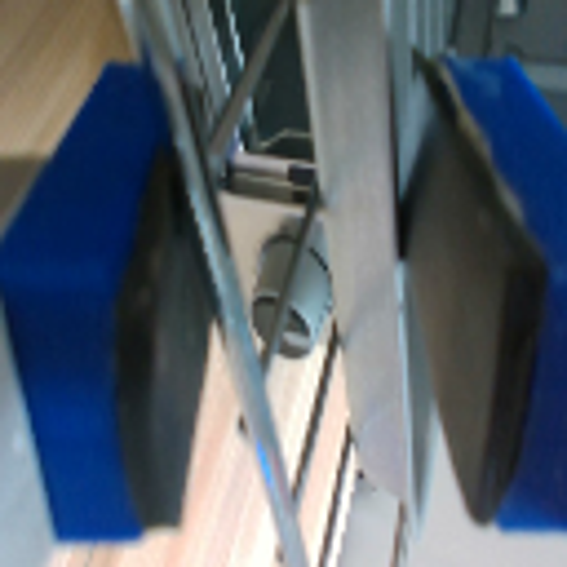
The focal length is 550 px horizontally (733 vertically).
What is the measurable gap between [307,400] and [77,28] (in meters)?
0.308

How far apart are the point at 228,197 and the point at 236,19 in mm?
52

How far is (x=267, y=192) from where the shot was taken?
222 millimetres

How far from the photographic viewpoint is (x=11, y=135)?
16.2cm

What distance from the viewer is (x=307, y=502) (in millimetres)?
477

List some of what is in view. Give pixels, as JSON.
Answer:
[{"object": "handle", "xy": [356, 267]}]

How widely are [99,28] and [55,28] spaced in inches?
0.75

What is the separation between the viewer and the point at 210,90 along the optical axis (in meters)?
0.209

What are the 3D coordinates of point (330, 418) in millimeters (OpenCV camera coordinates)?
(43, 96, 513)

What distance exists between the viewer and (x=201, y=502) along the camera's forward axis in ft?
0.958

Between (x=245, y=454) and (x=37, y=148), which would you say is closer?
(x=37, y=148)

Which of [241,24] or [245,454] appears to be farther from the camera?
[245,454]

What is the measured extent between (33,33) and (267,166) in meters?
0.089

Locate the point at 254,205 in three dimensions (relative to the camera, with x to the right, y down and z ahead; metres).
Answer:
(-0.012, -0.023, 0.223)

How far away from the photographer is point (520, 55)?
0.695ft

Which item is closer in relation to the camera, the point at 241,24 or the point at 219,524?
the point at 241,24

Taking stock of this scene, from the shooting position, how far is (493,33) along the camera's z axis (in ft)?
0.725

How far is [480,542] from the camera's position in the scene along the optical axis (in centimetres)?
61.4
